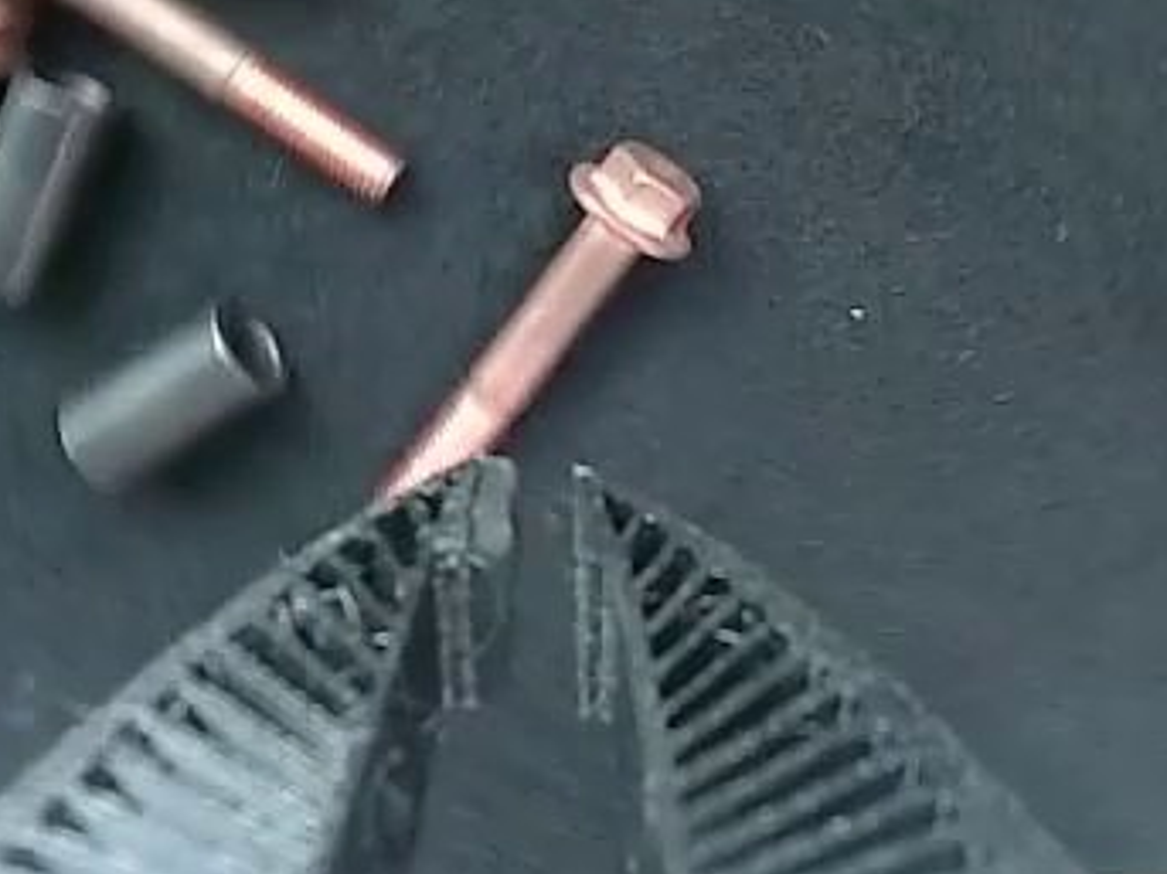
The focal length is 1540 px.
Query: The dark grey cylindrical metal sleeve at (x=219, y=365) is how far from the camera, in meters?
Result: Around 0.244 m.
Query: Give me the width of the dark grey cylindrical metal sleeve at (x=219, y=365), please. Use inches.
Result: It measures about 0.6 in.
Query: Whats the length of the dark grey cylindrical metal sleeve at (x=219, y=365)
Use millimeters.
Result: Best guess, 37 mm.
